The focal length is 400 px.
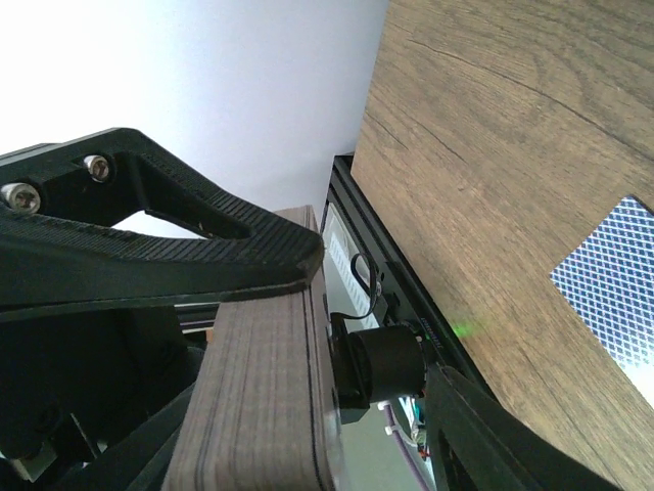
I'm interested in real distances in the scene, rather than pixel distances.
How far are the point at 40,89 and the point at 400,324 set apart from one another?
43.9 centimetres

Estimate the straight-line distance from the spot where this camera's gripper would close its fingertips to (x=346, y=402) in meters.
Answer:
0.225

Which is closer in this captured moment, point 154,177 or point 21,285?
point 21,285

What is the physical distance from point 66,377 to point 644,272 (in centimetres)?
23.5

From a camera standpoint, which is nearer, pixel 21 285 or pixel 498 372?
pixel 21 285

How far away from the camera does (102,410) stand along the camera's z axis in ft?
0.425

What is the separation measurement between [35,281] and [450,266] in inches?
11.73

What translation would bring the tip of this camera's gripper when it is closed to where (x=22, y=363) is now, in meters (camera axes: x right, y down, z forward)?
(-0.078, -0.004, 0.005)

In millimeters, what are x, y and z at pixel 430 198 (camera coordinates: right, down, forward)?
(92, -40, 347)

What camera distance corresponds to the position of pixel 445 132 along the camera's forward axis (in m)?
0.322

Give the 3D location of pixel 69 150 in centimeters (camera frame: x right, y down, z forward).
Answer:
(-6.5, -2.4, 10.0)

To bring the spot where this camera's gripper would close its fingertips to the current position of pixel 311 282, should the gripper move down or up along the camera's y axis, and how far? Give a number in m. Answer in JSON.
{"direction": "up", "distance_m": 0.027}

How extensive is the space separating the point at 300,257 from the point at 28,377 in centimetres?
8.2

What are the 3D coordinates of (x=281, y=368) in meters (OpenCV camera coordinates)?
(-0.007, 0.019, 0.060)

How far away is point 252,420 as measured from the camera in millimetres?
52

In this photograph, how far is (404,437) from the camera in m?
0.403

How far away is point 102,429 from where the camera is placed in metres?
0.130

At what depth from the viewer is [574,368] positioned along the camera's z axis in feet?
0.729

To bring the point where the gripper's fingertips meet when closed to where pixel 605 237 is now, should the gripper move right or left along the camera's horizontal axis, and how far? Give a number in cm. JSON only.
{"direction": "right", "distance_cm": 14.1}

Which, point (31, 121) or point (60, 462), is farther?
point (31, 121)

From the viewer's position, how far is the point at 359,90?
51.3 cm

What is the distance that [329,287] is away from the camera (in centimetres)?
62.0

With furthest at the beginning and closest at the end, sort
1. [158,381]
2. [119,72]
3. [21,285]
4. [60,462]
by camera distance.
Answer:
[119,72], [158,381], [60,462], [21,285]

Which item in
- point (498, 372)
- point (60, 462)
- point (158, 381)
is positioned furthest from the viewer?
point (498, 372)

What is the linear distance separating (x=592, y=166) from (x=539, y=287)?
0.253ft

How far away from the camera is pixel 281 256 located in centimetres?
7.9

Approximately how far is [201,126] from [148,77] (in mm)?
78
